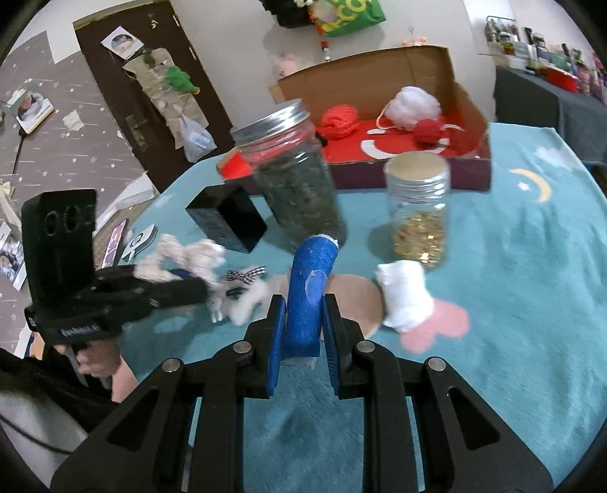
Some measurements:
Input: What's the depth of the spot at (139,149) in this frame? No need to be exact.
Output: 105 cm
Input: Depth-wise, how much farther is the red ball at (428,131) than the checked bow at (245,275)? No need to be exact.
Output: 4 cm
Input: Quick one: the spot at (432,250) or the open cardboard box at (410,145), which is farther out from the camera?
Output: the open cardboard box at (410,145)
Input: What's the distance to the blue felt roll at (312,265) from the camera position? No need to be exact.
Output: 12 cm
